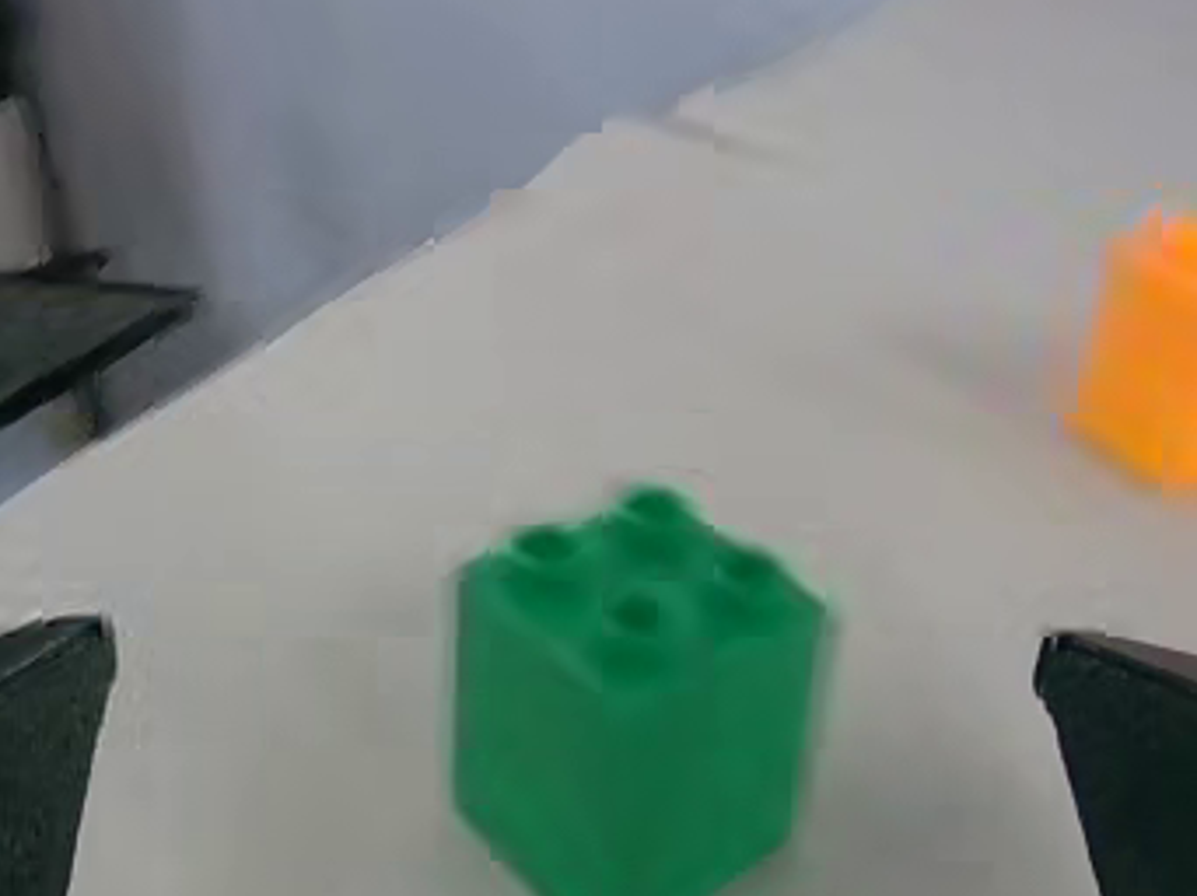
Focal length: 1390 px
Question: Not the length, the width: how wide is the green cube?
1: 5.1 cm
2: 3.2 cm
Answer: 1: 5.1 cm

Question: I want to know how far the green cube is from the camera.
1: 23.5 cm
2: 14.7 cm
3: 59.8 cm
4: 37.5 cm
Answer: 2: 14.7 cm

